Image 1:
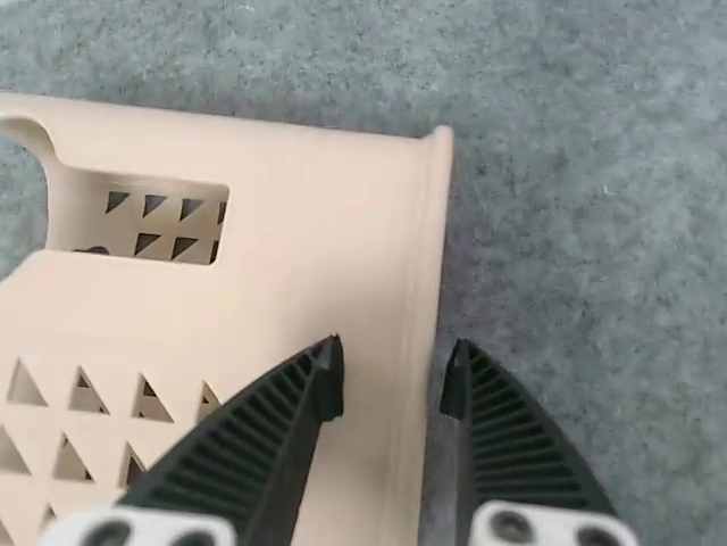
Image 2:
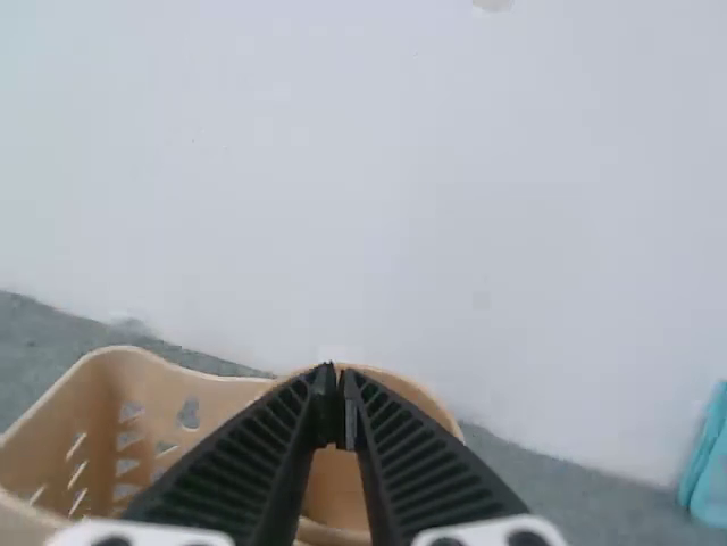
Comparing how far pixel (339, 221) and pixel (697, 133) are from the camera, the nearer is pixel (697, 133).
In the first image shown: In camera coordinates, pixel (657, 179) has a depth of 18 cm.
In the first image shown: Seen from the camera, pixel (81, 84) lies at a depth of 21 cm.
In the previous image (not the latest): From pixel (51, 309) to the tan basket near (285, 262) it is 6 cm.
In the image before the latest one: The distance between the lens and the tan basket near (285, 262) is 14 cm.
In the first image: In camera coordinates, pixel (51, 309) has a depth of 14 cm.
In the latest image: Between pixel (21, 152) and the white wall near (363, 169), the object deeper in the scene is pixel (21, 152).
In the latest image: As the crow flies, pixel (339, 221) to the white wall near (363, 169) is 5 cm.
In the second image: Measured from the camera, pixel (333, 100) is 37 cm away.
